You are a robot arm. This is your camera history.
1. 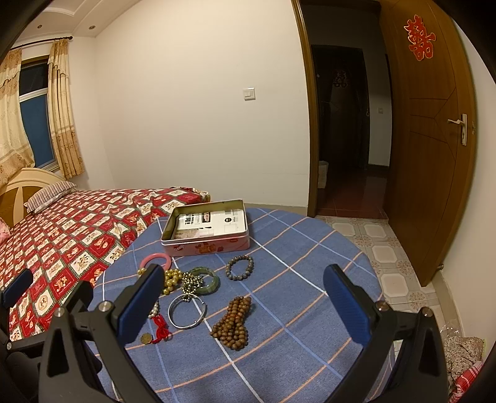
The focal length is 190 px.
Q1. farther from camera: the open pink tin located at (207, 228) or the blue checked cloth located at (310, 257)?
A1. The open pink tin

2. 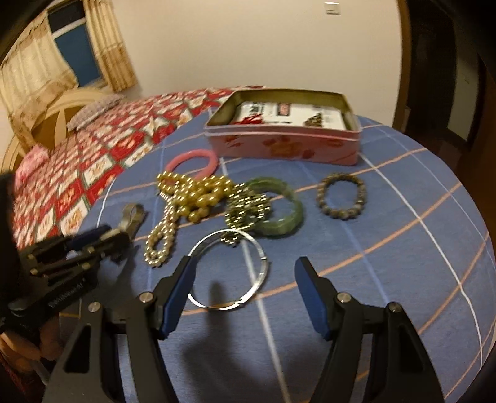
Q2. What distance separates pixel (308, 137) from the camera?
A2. 7.6 inches

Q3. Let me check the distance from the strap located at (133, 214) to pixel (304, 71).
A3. 55.2 inches

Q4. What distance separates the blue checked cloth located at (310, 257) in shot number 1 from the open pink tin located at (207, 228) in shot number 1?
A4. 10.7 inches

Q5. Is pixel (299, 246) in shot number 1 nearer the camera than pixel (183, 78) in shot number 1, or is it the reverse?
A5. Pixel (299, 246) in shot number 1

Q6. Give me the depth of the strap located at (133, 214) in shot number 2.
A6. 7.4 inches

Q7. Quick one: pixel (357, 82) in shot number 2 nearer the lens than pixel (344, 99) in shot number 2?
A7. No

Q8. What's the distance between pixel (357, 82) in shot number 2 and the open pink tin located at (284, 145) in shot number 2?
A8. 47.4 inches

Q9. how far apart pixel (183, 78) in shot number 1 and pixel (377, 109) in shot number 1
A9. 108.2 inches

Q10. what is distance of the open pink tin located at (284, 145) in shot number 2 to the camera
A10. 8.4 inches

